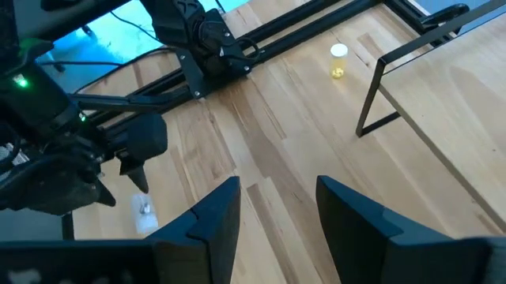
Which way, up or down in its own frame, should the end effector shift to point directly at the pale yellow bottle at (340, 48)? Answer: Go up.
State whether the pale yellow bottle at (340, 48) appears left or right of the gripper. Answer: For the pale yellow bottle at (340, 48), it's right.
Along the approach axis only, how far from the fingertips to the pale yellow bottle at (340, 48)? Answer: Something like 35.3 cm.
